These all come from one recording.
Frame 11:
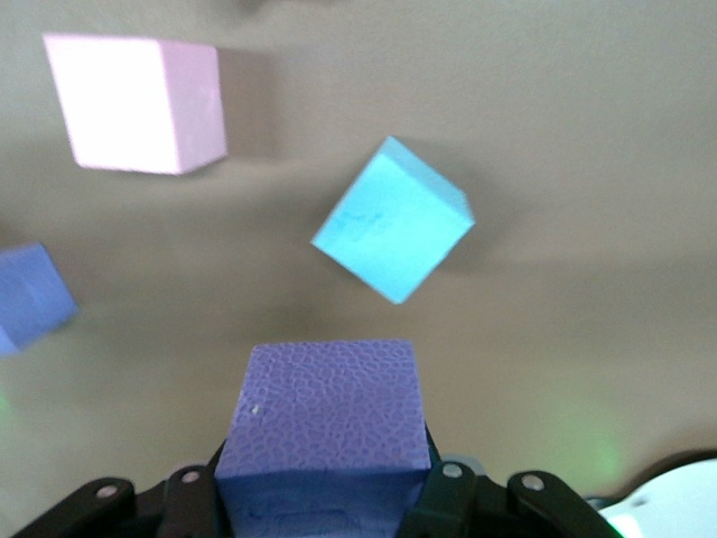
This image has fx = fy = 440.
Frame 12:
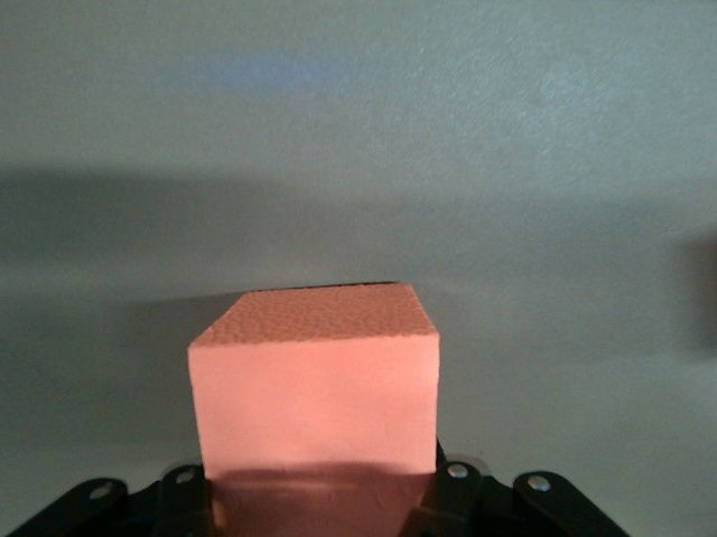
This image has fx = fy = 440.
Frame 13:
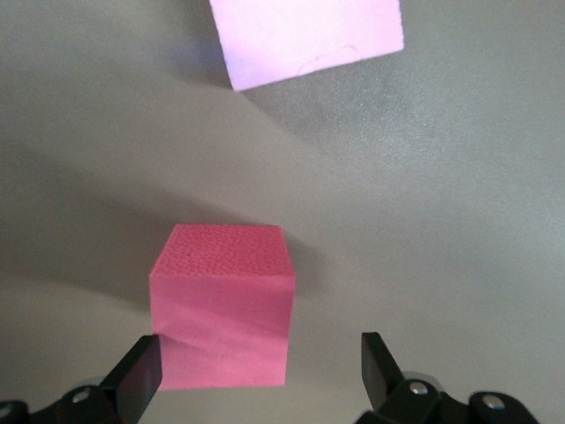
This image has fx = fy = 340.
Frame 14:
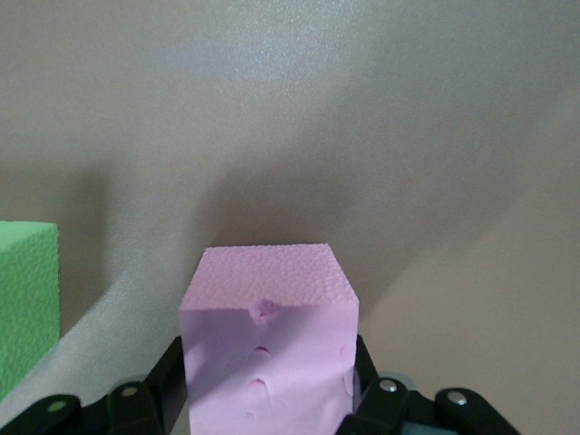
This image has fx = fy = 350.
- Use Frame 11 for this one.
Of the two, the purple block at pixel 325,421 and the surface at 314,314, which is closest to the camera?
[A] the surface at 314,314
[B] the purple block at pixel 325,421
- B
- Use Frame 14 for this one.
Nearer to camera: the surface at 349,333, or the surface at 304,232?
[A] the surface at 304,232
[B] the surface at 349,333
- B
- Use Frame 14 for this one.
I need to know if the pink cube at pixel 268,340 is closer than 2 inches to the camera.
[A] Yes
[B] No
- B
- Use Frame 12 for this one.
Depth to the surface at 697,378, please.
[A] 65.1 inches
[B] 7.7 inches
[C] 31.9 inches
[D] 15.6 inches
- B
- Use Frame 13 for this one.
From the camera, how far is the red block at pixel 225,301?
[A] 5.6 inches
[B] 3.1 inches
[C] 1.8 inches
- A
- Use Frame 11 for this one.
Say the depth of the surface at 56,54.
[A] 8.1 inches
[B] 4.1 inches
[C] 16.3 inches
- A
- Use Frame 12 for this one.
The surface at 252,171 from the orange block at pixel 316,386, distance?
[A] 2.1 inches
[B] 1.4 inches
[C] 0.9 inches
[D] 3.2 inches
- D
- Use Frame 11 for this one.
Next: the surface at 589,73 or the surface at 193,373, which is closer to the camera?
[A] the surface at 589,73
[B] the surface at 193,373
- A
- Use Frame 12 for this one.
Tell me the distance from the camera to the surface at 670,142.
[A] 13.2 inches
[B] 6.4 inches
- B
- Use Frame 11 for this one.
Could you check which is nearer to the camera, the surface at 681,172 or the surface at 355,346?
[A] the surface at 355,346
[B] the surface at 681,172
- A
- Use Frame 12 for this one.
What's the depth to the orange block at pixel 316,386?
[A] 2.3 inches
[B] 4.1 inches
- B
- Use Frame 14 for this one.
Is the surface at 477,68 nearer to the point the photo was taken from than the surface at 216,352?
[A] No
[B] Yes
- A
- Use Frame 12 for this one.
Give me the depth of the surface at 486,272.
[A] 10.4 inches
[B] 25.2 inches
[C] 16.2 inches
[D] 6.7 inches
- D
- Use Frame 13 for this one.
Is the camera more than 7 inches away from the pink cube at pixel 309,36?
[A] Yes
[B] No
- B
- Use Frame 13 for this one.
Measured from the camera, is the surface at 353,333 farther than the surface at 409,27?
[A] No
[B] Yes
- B
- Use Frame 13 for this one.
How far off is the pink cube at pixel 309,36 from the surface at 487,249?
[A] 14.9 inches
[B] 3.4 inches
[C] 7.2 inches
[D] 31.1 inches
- C
